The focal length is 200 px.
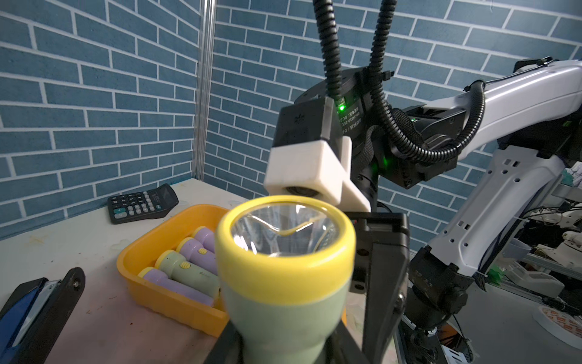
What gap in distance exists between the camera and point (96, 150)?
484 mm

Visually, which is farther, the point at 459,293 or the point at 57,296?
the point at 459,293

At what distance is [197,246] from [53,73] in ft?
1.327

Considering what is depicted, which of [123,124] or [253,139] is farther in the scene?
[253,139]

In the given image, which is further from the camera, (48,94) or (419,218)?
(419,218)

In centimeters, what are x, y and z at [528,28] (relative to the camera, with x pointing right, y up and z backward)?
(53.5, 34.2, -44.9)

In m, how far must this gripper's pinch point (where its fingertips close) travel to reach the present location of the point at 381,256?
0.070

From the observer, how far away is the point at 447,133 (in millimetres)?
202

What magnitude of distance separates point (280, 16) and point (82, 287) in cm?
74.0

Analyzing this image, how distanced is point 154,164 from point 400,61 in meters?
0.762

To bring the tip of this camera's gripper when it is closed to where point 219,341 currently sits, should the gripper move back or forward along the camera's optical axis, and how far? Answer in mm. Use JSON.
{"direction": "back", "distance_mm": 22}

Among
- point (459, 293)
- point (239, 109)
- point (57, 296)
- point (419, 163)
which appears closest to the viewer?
point (419, 163)

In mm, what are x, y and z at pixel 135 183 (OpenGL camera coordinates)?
(-441, 30, -603)

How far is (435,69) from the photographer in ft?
1.697

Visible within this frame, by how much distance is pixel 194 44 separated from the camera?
64.7cm

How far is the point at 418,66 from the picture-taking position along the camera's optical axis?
1.729 feet

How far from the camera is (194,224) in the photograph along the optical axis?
464 mm

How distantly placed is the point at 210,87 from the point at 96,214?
500 millimetres

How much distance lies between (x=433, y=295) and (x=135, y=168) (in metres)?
0.759

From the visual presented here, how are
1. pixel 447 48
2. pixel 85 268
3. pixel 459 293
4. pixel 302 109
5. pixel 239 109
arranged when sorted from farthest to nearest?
pixel 239 109 > pixel 447 48 > pixel 85 268 > pixel 459 293 > pixel 302 109

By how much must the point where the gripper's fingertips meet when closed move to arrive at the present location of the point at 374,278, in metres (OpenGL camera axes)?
(0.054, 0.003, -0.028)

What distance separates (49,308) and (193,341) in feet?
0.588

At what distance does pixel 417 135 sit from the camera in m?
0.188

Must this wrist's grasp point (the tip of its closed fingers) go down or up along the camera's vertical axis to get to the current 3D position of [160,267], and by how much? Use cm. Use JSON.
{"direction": "down", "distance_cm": 6.3}

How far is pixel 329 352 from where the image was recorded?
7.3 centimetres

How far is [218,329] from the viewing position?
0.276m

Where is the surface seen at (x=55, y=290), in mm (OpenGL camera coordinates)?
(-309, -120, -274)
